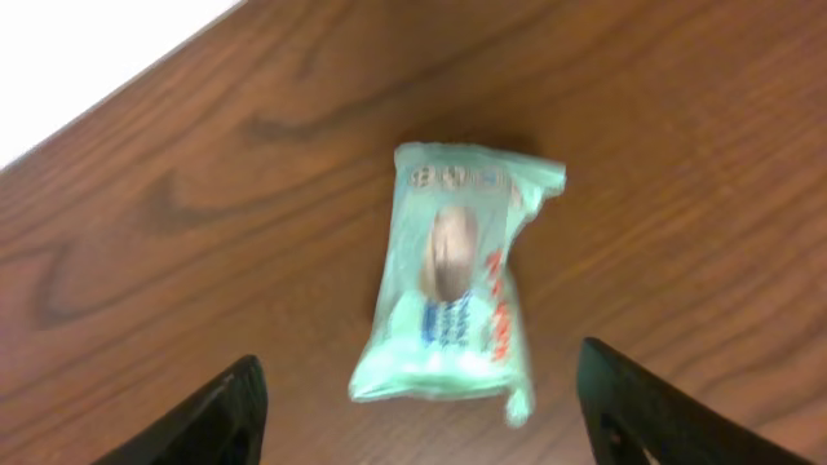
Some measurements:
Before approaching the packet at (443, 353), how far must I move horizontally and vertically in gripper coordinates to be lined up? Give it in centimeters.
right by 1.4 / down by 4.6
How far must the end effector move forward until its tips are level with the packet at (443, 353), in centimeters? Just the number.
6.4
